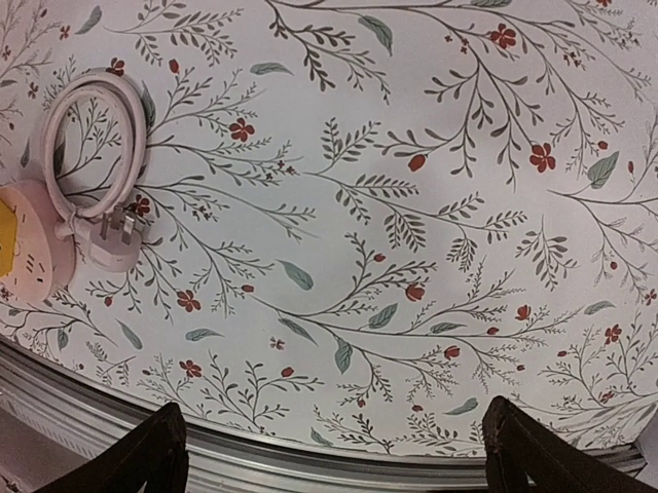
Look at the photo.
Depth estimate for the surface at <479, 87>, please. 17.3 cm
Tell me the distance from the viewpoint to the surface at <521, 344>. 22.1 cm
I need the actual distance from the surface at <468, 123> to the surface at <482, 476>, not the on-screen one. 32.8 cm
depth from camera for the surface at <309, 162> 19.5 cm
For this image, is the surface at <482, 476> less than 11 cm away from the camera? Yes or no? No
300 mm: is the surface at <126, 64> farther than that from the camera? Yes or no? No
